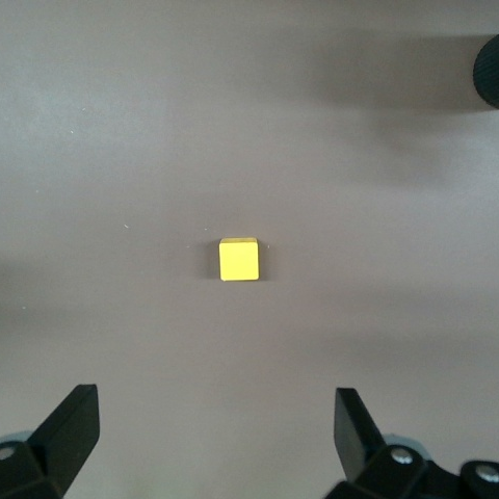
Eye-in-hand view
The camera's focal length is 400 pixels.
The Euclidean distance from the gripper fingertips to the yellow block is thirty-six centimetres.
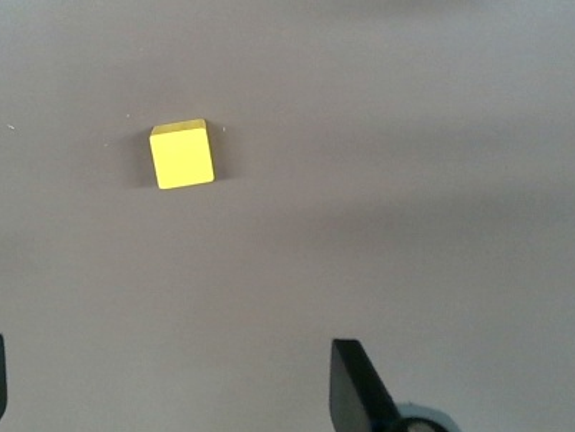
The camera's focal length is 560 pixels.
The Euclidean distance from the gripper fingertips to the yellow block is thirty-two centimetres.
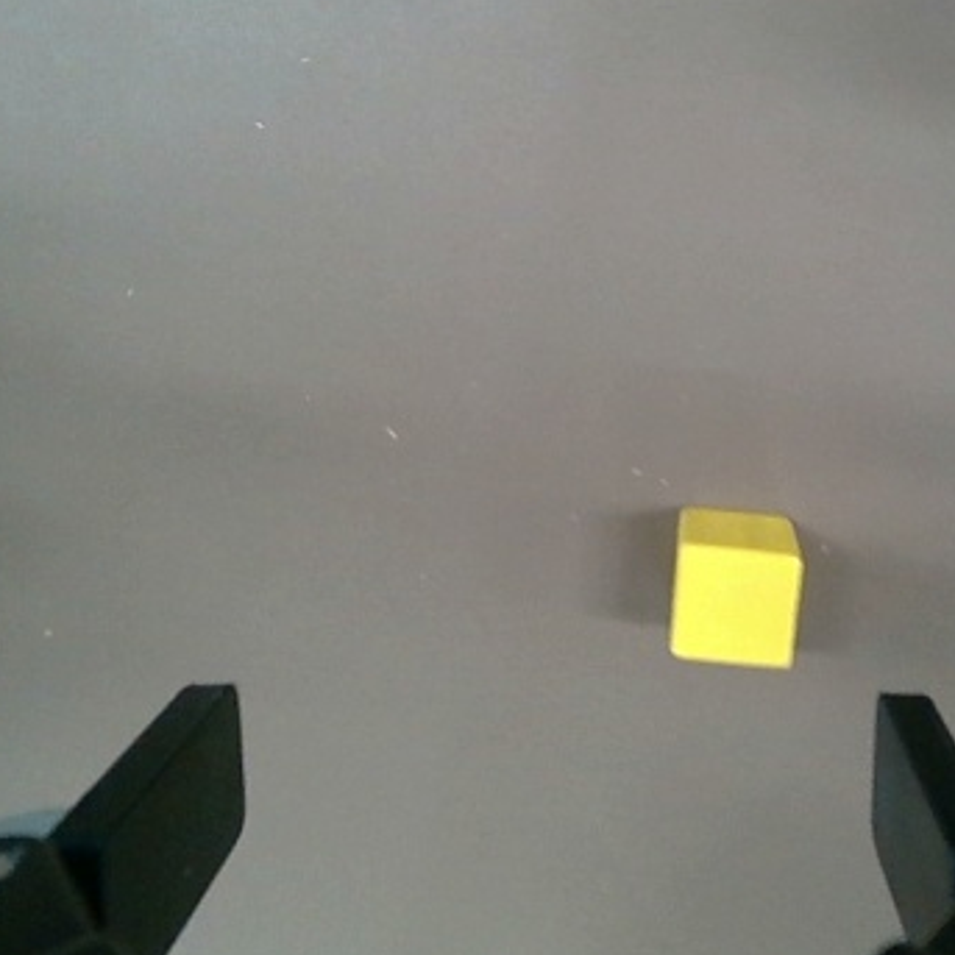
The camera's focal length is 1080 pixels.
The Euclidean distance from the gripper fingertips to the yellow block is twenty-eight centimetres.
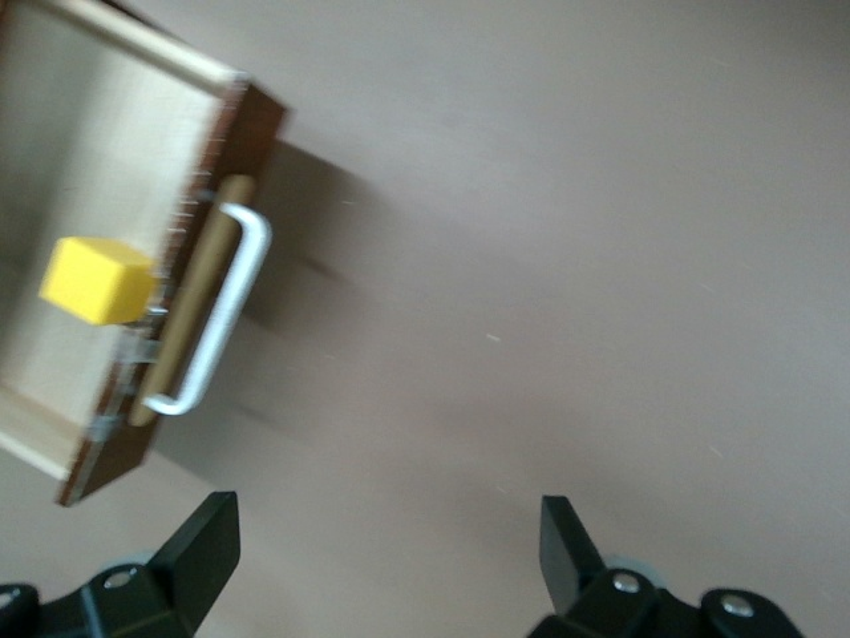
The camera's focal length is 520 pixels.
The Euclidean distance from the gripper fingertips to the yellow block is thirty-one centimetres.
